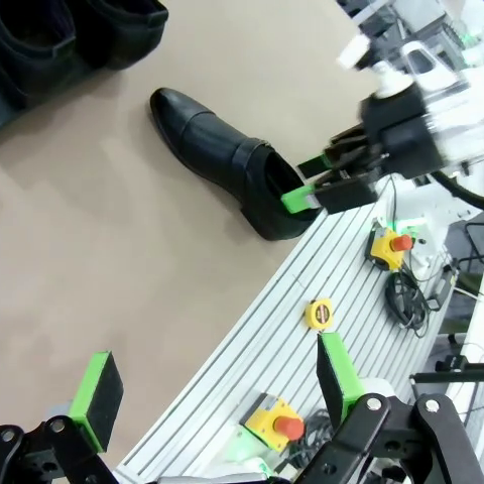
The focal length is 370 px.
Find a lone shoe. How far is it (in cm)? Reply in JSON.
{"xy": [226, 162], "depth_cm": 44.6}
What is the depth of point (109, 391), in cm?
12.5
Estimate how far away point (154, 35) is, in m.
0.337
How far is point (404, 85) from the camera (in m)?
0.277
